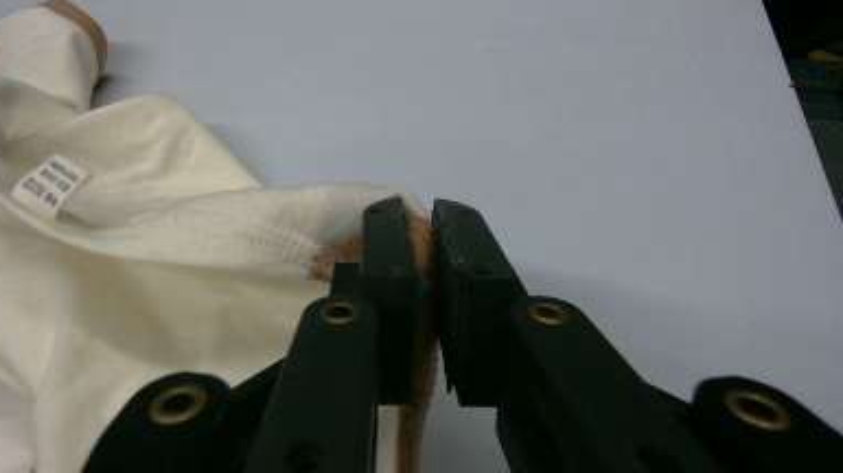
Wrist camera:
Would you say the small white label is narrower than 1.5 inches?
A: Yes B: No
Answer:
A
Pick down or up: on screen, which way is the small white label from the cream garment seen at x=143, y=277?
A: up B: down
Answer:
A
